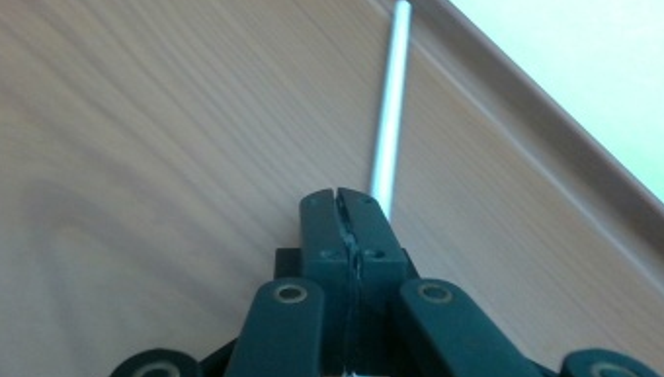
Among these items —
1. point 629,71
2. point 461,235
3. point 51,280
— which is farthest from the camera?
point 629,71

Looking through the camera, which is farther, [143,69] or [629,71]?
[629,71]

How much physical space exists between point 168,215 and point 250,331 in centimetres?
6.2

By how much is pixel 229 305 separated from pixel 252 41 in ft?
0.26

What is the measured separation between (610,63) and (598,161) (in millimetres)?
45

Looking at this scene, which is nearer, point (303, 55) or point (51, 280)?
point (51, 280)

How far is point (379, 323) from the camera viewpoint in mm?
75

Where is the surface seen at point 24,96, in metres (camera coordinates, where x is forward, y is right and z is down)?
(0.114, -0.087, -0.026)

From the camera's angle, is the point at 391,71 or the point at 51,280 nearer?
the point at 51,280

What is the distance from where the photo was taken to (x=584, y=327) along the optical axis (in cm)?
12.0

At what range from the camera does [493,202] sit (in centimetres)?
12.7

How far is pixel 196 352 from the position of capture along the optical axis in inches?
4.02

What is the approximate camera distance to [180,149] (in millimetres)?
117

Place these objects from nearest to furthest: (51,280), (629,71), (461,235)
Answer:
1. (51,280)
2. (461,235)
3. (629,71)

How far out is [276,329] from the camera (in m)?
0.06

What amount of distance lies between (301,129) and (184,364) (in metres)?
0.08

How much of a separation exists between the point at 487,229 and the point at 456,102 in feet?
0.13

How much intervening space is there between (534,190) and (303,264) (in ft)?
0.28

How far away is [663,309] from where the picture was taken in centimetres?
12.4

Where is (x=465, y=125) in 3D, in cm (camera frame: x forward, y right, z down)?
(13.3, 4.0, -1.9)

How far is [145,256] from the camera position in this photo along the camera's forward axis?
0.350ft

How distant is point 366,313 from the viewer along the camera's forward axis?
0.244ft

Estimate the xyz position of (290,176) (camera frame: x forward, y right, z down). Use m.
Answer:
(0.119, -0.012, -0.003)
